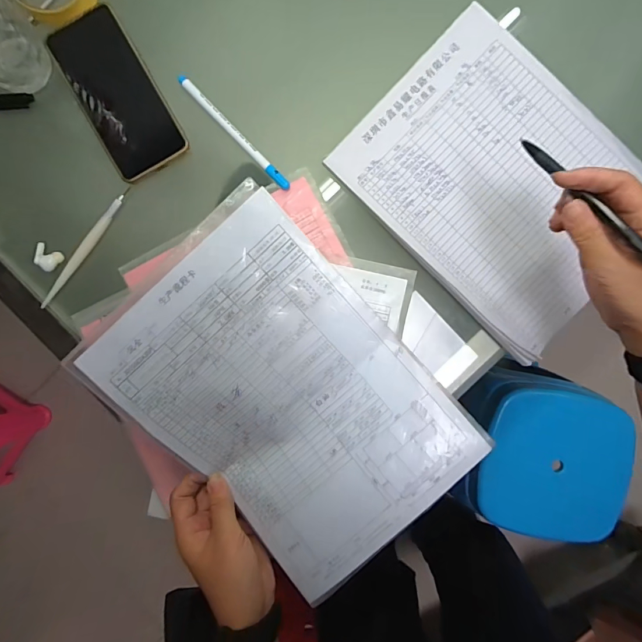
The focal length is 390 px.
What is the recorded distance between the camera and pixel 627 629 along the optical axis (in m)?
0.852

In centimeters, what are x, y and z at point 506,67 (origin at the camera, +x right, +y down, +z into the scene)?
(18.4, -25.2, 38.6)

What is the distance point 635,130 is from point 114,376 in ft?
1.995

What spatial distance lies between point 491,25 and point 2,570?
183.4 centimetres

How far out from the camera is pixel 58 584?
1.409 m

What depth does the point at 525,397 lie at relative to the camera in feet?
2.342

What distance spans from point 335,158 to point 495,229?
0.576 feet

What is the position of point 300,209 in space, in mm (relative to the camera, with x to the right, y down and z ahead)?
(-21, -113, 393)

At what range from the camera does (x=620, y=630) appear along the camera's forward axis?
0.859 metres

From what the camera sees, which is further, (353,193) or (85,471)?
(85,471)

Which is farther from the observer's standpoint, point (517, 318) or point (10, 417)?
point (10, 417)

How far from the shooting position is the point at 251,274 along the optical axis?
1.059 feet

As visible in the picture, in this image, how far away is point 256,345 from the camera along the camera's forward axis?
1.097 ft

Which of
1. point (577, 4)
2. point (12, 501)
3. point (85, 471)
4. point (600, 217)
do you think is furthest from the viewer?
point (85, 471)

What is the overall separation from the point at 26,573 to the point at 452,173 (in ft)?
5.752

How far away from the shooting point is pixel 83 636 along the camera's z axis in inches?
58.17

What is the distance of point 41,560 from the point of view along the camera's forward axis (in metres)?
1.331

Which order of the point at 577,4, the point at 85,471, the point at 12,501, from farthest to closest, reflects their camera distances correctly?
the point at 85,471 → the point at 12,501 → the point at 577,4

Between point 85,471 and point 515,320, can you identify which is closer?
point 515,320

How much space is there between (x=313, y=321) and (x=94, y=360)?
0.183 metres

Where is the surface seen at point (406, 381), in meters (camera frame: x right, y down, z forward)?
(0.076, 0.054, 0.342)

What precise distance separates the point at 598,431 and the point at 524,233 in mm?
486

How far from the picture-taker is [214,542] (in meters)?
0.327
